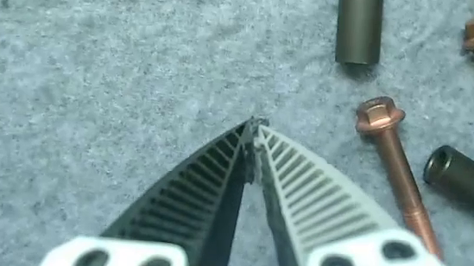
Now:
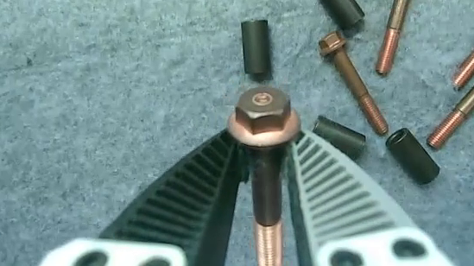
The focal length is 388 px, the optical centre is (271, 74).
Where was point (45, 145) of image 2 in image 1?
[15, 130]
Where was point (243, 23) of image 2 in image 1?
out of view
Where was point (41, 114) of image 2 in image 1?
[14, 82]
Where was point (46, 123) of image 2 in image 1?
[20, 98]
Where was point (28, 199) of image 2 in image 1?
out of view
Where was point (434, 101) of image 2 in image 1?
out of view
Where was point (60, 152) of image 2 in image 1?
[35, 143]
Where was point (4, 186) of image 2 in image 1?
out of view
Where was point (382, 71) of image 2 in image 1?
out of view
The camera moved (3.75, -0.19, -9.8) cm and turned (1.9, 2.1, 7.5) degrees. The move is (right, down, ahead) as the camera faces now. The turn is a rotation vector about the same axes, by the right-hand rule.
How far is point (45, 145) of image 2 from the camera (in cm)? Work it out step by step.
Same point in image 1: (15, 130)
Lens distortion: small
With the camera's turn undone = (15, 130) rotated by (-1.9, -2.1, -7.5) degrees = (3, 180)
Parallax in x = 3 - 45 = -42 px
Pixels from centre = 3 - 271 = -268 px
Depth = (focal length * move right - pixels from centre * move ahead) / parallax = (388 * 3.75 - (-268) * (-9.8)) / (-42) = (1455 - 2626.4) / (-42) = -1171.4 / (-42) = 27.9 cm
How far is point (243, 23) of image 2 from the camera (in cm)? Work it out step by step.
Same point in image 1: out of view, so can't triangulate
Depth: about 25.4 cm
